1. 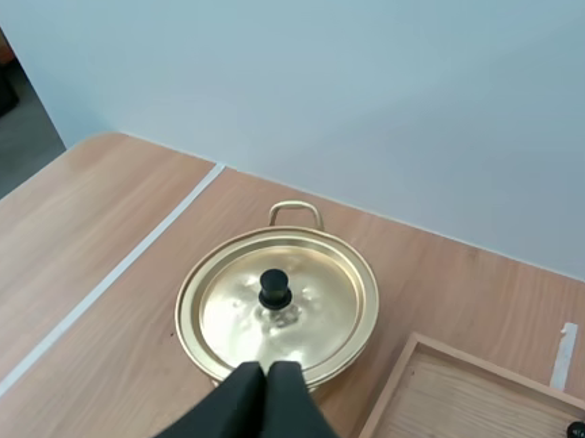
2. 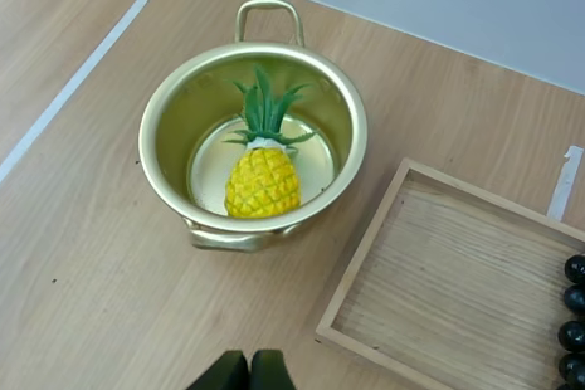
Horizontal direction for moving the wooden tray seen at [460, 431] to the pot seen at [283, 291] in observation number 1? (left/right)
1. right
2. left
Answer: 2.
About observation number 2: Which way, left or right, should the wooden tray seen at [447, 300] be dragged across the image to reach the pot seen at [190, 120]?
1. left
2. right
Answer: 1.
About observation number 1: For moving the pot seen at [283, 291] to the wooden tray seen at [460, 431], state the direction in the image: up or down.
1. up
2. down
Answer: 2.
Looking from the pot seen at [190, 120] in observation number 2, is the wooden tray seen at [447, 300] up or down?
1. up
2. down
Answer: 2.
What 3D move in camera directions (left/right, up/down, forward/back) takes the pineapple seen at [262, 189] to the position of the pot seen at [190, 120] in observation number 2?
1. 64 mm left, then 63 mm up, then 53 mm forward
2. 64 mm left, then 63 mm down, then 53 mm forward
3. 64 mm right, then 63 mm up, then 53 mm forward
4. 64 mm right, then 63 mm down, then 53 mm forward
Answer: 1.
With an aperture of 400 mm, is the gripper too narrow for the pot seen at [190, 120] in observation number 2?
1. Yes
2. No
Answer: 2.
